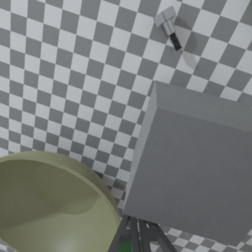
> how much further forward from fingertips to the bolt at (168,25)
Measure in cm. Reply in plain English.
Along where the gripper points, the separation between its tips and the bolt at (168,25) is 3.5 centimeters.
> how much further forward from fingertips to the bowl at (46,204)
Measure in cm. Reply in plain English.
Along where the gripper points, the separation between its tips and the bowl at (46,204) is 5.4 centimeters.
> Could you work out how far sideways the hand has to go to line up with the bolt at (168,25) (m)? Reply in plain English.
Relative to the jaws, the side-to-side position of the bolt at (168,25) is 0.018 meters right.
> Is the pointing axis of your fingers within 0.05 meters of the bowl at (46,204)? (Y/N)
N
